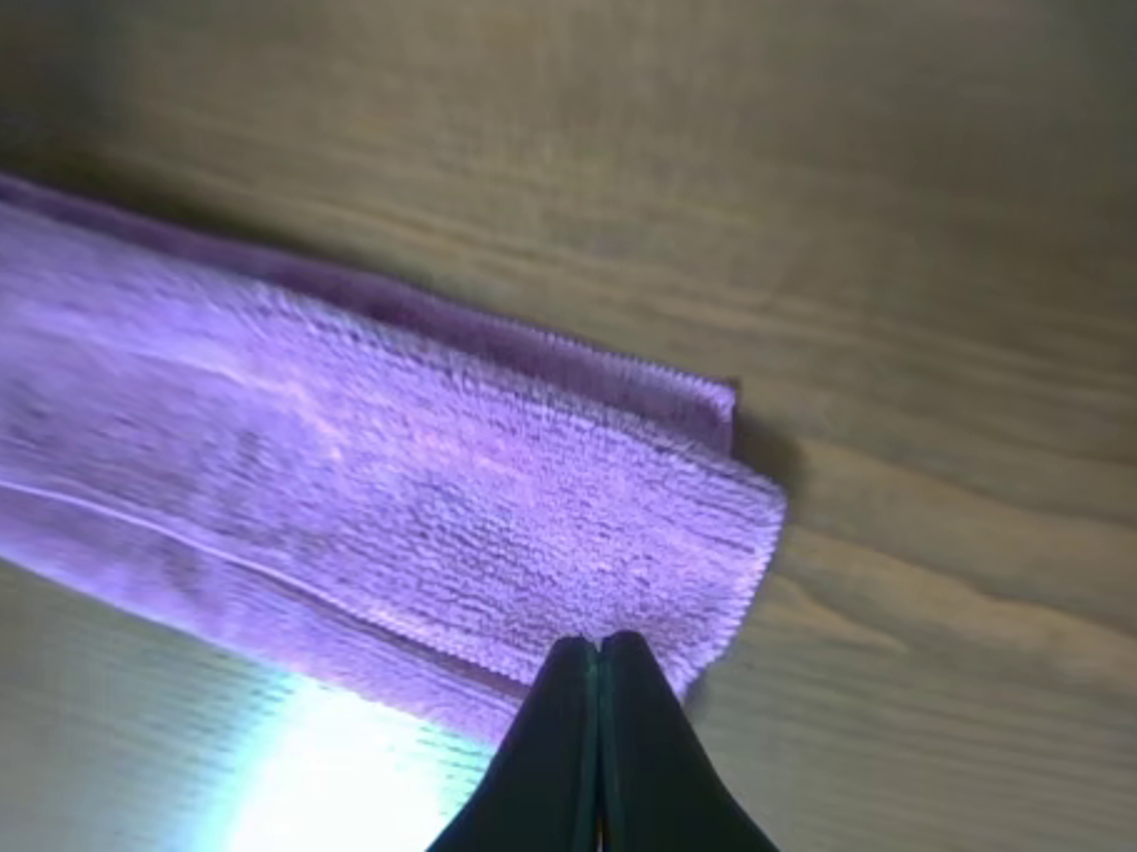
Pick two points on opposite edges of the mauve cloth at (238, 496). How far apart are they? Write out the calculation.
Actual size ~ 11.5 cm
Opposite edges: (196, 632), (311, 263)
Apparent size = sqrt((311 - 196)**2 + (632 - 263)**2) = 387 px
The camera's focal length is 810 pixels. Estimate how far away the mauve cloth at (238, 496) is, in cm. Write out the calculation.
Distance from the camera = focal length * actual size / apparent size = 810 * 11.5 / 387 = 24.1 cm
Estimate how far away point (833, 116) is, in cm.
23.1
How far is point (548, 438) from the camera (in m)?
0.221
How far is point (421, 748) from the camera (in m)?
0.235
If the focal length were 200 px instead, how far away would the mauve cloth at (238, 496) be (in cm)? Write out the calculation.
Distance from the camera = focal length * actual size / apparent size = 200 * 11.5 / 387 = 5.9 cm
